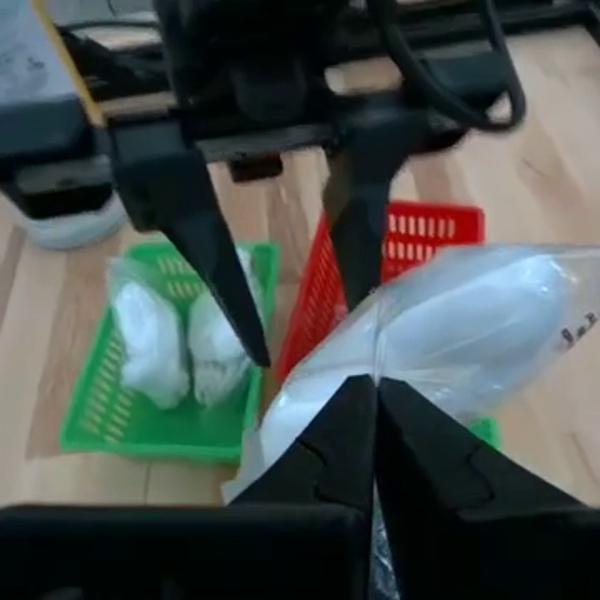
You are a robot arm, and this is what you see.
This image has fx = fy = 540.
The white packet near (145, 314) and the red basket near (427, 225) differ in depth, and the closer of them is the white packet.
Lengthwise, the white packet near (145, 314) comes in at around 96 mm.
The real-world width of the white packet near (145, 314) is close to 39 mm.
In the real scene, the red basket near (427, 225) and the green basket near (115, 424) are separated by 256 mm, point to point.
